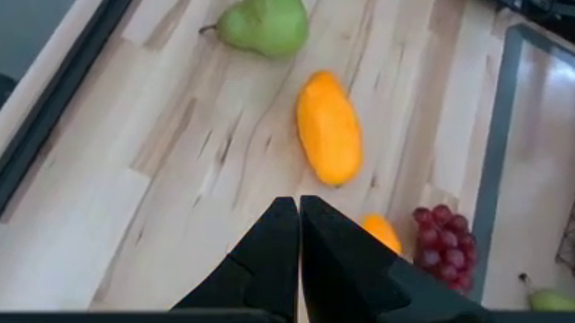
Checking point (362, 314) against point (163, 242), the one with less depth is point (362, 314).
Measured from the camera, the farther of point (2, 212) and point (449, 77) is point (449, 77).
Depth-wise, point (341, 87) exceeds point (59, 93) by 8 centimetres.
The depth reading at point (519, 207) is 56 centimetres.
